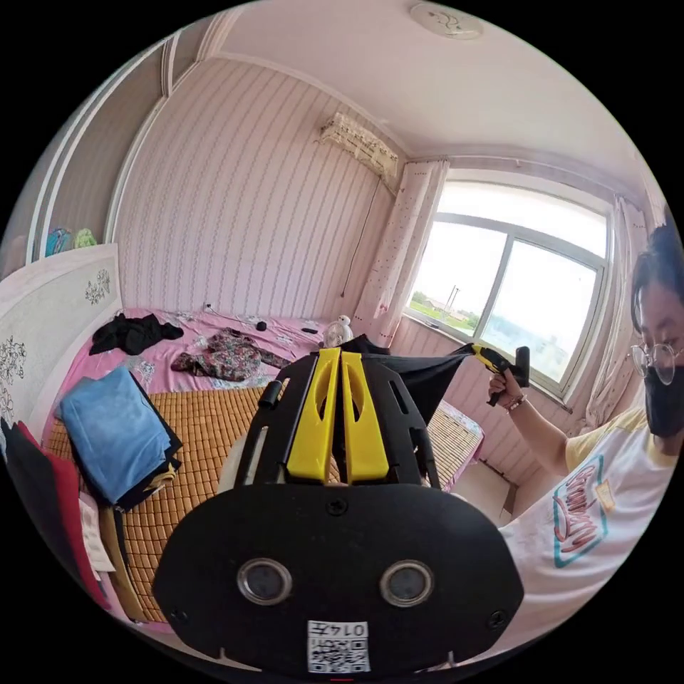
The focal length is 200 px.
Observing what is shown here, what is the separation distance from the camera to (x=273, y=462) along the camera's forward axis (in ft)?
0.199

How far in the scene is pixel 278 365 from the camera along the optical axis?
130.2cm

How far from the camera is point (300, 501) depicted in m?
0.046

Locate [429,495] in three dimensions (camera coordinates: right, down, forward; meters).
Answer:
(0.025, 0.044, 0.047)

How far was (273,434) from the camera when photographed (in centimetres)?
6.9

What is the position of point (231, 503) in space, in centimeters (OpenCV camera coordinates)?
(-3.3, 4.5, 4.2)

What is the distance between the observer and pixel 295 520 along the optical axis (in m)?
0.041

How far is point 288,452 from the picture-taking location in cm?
6.4

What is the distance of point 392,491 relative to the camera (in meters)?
0.049

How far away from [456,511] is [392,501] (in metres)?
0.020

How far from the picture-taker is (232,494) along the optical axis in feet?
0.148

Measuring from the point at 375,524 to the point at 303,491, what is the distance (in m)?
0.022

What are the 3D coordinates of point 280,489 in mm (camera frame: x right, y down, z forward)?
(-19, 41, 49)

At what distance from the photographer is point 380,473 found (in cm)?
6.0
